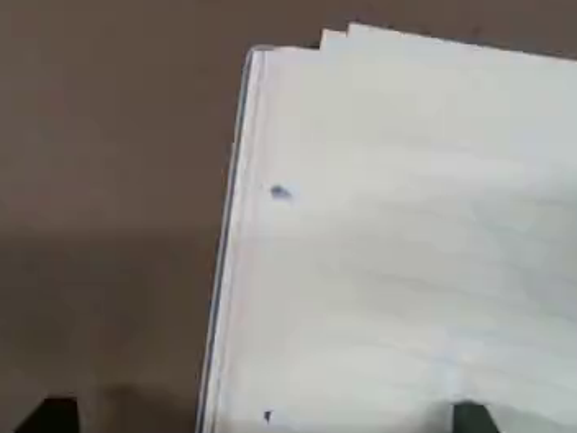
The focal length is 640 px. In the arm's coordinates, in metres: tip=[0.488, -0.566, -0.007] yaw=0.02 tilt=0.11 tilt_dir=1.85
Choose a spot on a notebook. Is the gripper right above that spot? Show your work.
Notebook: at (571, 245)
Going straight down, the gripper lands at: (269, 410)
Gap right in the image ≈ 0.069 m
Gap up in the image ≈ 0.042 m
Image right, in the arm's axes = (cos(yaw), sin(yaw)) = (cos(0.02), sin(0.02)) = (1.000, 0.020)
Image up, in the arm's axes = (-sin(yaw), cos(yaw)) = (-0.020, 1.000)
Move = gap right × image right + gap up × image up = 0.069 × (1.000, 0.020) + 0.042 × (-0.020, 1.000) = (0.068, 0.043) m
Goal = tip + move = (0.488, -0.566) + (0.068, 0.043) = (0.556, -0.523) m
Distance to move = √(0.068² + 0.043²) = 0.080 m
Lined up (within 0.02 m)? 0.080 ≥ 0.02, so no
